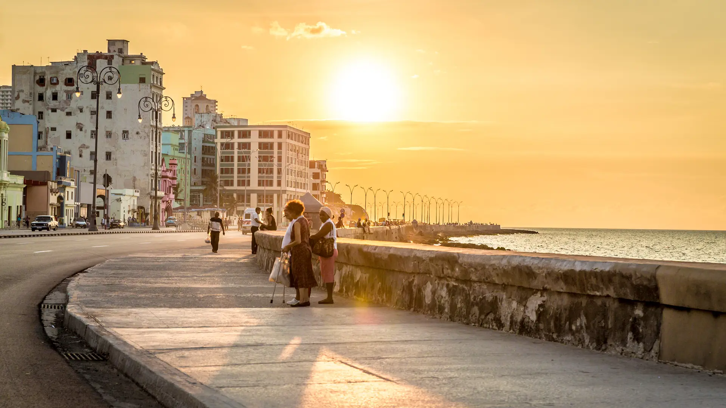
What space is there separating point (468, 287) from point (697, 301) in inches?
142

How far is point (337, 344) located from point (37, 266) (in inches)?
655

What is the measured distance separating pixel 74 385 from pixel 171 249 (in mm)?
28274

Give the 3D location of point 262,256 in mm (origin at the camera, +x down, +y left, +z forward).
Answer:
(1541, 2934, 24000)

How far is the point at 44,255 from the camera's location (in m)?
27.4

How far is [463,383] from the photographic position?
618 centimetres

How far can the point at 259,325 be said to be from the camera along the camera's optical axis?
9.93 metres

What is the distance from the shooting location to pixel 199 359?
23.9ft

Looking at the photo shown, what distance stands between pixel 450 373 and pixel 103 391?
283cm

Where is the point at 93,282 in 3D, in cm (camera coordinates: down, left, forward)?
(160, 546, 1666)

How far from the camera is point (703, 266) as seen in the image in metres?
6.94

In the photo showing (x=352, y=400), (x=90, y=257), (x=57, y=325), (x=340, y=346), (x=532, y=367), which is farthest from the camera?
(x=90, y=257)

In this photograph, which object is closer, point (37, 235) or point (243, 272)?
point (243, 272)

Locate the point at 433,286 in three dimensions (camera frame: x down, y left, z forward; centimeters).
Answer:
(109, -93, 1089)

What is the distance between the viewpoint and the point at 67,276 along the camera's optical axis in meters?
19.7

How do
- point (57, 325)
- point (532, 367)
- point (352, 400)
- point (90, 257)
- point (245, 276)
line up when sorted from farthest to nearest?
point (90, 257) → point (245, 276) → point (57, 325) → point (532, 367) → point (352, 400)

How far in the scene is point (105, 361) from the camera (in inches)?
320

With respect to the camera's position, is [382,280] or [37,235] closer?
[382,280]

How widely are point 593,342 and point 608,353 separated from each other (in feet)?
0.86

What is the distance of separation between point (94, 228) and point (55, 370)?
2527 inches

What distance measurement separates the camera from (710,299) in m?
6.53

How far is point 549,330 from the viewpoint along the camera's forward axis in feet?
27.6

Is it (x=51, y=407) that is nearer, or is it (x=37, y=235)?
(x=51, y=407)
